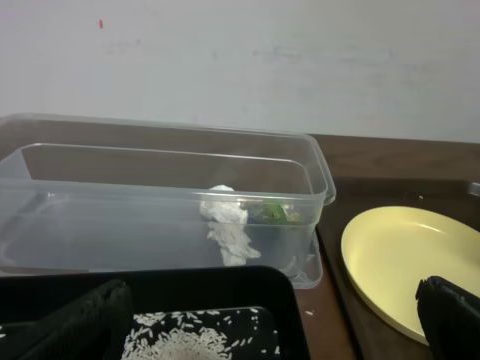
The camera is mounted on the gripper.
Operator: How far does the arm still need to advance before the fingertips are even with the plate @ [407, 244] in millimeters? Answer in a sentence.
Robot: The remaining forward travel before the fingers are even with the plate is 226 mm.
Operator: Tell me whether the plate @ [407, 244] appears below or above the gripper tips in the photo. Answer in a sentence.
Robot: The plate @ [407, 244] appears above the gripper tips in the photo.
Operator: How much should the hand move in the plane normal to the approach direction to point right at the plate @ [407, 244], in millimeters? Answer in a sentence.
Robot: The sideways and vertical offset from the gripper's axis to the plate @ [407, 244] is 151 mm right and 154 mm down.
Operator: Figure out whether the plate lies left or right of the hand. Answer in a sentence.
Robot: To line up with the plate, the gripper must shift right.
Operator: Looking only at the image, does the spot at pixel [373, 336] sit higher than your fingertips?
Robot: No.
